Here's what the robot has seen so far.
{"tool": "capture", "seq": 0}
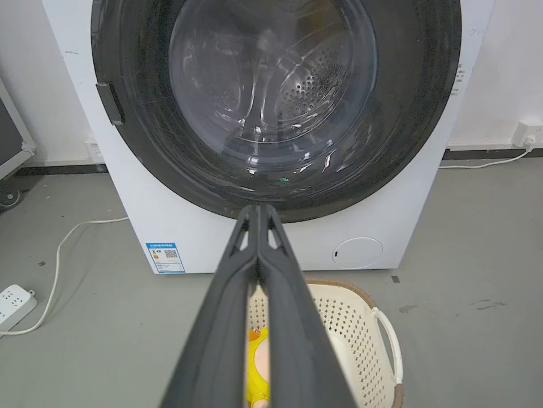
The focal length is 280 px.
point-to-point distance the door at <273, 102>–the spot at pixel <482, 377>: 63.8 centimeters
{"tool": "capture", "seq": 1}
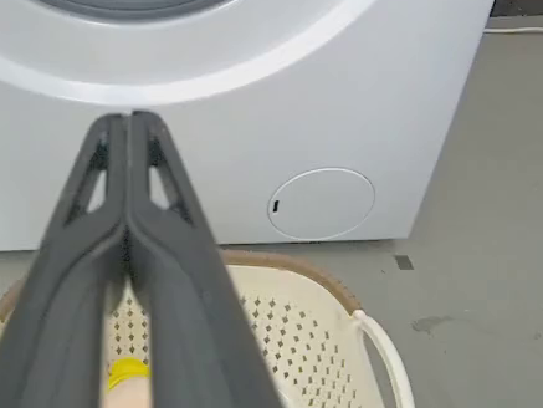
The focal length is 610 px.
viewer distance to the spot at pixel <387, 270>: 75.0 centimeters
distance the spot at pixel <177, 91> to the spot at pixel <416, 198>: 29.6 centimeters
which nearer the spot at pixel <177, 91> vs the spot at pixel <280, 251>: The spot at pixel <177, 91>
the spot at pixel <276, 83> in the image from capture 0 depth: 43.6 centimeters
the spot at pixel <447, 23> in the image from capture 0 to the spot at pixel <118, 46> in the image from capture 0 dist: 41.7 centimeters
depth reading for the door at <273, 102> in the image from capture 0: 45.4 centimeters
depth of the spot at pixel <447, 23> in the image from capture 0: 32.1 centimeters
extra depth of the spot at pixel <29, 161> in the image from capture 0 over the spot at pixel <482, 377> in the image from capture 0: 59.3 centimeters
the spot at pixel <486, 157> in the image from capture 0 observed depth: 108.0 centimeters
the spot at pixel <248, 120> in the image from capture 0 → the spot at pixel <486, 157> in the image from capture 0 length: 108.0 centimeters
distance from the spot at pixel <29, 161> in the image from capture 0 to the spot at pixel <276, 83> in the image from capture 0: 124.1 centimeters
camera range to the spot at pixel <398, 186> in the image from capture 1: 68.0 centimeters
